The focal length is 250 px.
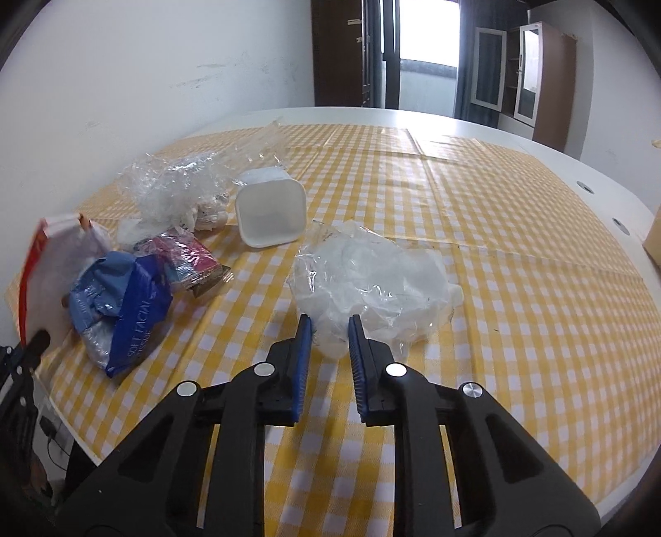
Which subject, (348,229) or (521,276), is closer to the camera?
(348,229)

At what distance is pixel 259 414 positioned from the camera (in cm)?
6.3

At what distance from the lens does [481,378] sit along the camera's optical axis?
12.8cm

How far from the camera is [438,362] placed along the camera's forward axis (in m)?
0.142

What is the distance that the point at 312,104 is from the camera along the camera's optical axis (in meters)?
2.056

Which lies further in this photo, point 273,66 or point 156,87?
point 273,66

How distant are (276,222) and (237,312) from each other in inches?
3.38

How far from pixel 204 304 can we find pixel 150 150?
0.816 meters

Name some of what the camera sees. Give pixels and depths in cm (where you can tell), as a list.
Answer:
- white square cup (271, 211): 21.2 cm
- yellow checked tablecloth (496, 256): 21.4 cm
- pink wrapper (190, 256): 15.1 cm
- crumpled clear plastic wad (372, 277)

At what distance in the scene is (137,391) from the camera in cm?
12.2

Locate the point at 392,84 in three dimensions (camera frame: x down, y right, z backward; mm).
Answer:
(-2320, 838, -2655)

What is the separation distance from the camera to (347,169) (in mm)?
369

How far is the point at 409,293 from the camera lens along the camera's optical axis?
0.445ft

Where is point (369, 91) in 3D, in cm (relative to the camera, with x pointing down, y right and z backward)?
(-181.5, 43.0, -222.8)

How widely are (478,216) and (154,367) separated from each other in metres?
0.360

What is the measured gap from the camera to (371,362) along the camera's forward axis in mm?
87

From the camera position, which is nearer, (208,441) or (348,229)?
(208,441)

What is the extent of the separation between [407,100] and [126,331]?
12.304ft
